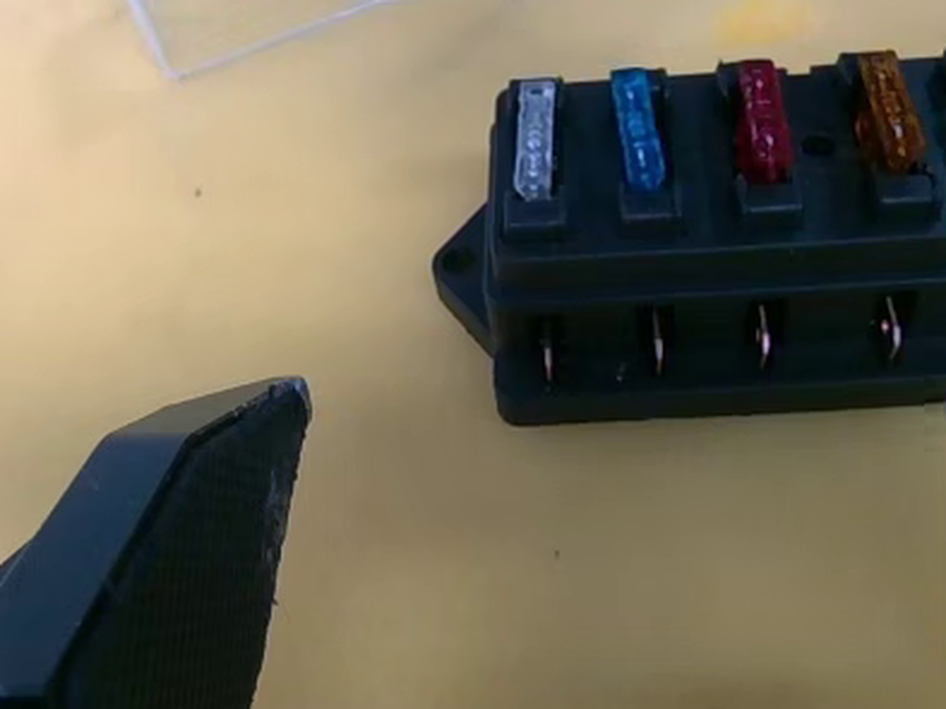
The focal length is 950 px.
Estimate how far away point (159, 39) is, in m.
0.192
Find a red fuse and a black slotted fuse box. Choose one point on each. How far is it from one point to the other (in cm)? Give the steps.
Red fuse: at (767, 157), depth ≈ 12.7 cm
Black slotted fuse box: at (745, 239), depth ≈ 12.6 cm
Offset in the image plane ≈ 1.1 cm
Depth offset = 12.7 − 12.6 = 0.1 cm
Total distance = √(offset in the image plane² + depth offset²) = √(1.1² + 0.1²) = 1.1 cm
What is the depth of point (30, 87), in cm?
19.0
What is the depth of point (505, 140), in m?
0.135
